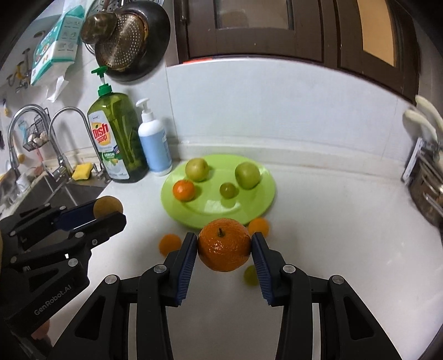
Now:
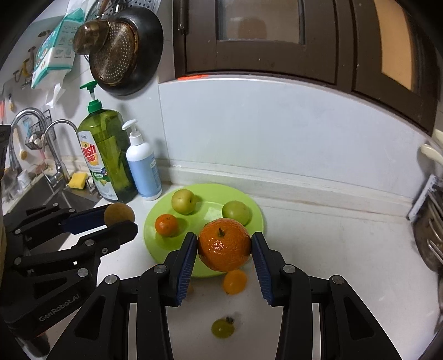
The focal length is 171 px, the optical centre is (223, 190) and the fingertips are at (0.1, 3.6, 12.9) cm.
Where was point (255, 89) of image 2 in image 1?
[255, 69]
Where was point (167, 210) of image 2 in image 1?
[181, 178]
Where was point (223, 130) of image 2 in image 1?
[228, 104]
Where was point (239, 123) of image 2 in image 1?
[242, 97]
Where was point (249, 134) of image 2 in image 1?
[251, 106]
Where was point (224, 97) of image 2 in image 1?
[228, 75]
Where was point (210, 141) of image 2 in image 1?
[216, 115]
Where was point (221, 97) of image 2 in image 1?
[225, 75]
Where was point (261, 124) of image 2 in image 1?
[262, 98]
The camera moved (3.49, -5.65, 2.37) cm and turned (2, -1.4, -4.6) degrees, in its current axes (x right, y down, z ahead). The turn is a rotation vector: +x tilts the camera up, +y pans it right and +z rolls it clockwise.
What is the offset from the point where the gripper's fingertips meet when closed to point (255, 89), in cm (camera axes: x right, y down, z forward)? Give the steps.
Same point in image 1: (255, 69)
Lens distortion: too large to triangulate
Estimated depth ≈ 26.2 cm
Right of the camera ≈ 5.7 cm
Down from the camera ≈ -17.9 cm
From the fingertips = (right, down, depth) - fingertips = (5.7, -17.9, 26.2) - (0.1, 3.6, 12.9) = (5.6, -21.5, 13.3) cm
Is that point where the fingertips would close? no
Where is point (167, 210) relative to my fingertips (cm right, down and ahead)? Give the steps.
Same point in image 1: (181, 178)
Lens distortion: small
With the camera's turn undone = (181, 178) rotated by (-2, 1.4, 4.6) degrees = (186, 181)
Parallax in y = 181 - 210 = -29 px
Pixels from centre = 181 - 190 = -9 px
Depth = (focal length × move down - pixels from centre × move ahead) / parallax = (171 × (-5.65) - (-9) × 2.37) / (-29) = (-966.15 - (-21.33)) / (-29) = -944.82 / (-29) = 32.6 cm
Right of the camera ≈ -11.3 cm
Down from the camera ≈ 3.9 cm
From the fingertips = (right, down, depth) - fingertips = (-11.3, 3.9, 32.6) - (0.1, 3.6, 12.9) = (-11.4, 0.3, 19.7) cm
Is that point where the fingertips would close? no
